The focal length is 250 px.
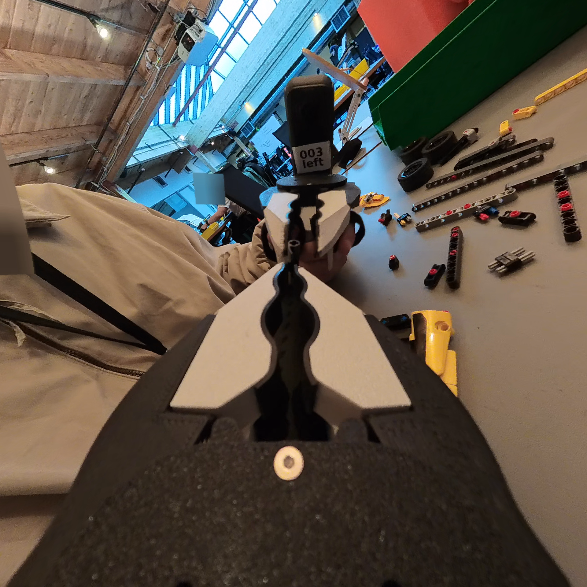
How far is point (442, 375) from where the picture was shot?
15.3cm

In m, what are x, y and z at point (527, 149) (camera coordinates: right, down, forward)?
(0.229, -0.140, 0.240)

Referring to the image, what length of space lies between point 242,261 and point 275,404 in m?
0.278

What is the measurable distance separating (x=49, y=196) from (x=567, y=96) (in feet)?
1.983

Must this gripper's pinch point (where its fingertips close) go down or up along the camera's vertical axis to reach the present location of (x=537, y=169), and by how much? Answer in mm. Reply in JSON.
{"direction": "up", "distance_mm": 96}

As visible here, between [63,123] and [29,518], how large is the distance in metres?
5.746

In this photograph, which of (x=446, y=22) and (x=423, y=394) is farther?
(x=446, y=22)

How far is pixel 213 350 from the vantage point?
80 mm

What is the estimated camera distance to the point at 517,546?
0.042m

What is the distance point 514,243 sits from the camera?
0.189 metres

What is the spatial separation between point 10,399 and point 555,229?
43.8cm

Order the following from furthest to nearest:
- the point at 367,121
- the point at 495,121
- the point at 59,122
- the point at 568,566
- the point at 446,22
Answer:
the point at 59,122 > the point at 367,121 > the point at 446,22 > the point at 495,121 > the point at 568,566

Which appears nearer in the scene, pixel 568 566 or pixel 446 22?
pixel 568 566

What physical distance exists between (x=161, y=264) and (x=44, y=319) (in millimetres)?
129

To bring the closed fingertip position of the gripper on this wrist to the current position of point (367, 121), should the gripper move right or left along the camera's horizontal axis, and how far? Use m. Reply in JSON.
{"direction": "right", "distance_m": 0.283}

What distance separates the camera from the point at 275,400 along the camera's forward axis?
21.8cm

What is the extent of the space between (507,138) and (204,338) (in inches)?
14.61

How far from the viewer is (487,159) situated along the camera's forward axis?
26.8cm

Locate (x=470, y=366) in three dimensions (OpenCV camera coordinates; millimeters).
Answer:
(110, 46, 154)

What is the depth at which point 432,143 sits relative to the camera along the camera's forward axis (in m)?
0.367

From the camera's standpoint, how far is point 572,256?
0.155m

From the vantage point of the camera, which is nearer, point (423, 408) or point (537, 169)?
point (423, 408)

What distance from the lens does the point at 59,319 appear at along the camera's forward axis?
252mm

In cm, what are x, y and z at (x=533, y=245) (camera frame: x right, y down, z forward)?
(17.3, -3.4, 17.7)

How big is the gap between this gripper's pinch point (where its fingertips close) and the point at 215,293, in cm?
24.2

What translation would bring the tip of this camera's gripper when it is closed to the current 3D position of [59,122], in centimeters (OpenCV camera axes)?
(-358.0, -260.6, 361.5)

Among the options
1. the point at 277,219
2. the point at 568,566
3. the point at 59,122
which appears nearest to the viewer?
the point at 568,566
